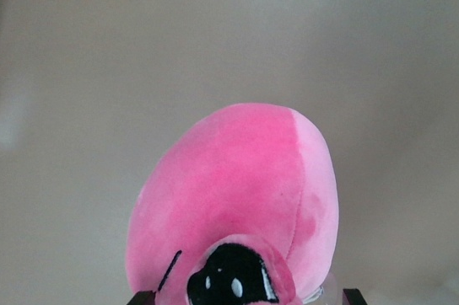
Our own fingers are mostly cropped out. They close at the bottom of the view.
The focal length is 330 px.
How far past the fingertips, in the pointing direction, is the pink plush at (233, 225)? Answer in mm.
10 mm along the approach axis.

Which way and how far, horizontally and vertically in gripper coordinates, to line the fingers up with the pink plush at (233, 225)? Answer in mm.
You'd move 8 mm to the left and 33 mm up.

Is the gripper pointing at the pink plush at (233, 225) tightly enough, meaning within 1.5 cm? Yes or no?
No.

